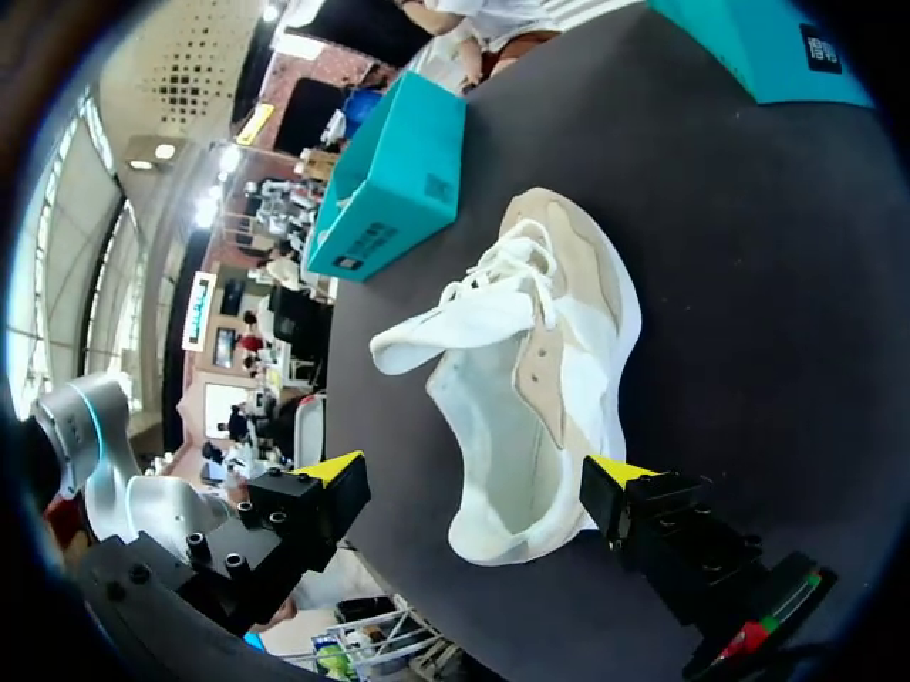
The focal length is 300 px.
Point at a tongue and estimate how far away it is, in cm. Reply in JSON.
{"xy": [488, 316], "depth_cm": 13.7}
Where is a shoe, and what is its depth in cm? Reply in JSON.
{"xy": [535, 334], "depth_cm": 15.1}
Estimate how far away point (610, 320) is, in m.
0.182
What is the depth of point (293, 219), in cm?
371.2
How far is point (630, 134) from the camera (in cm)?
20.4
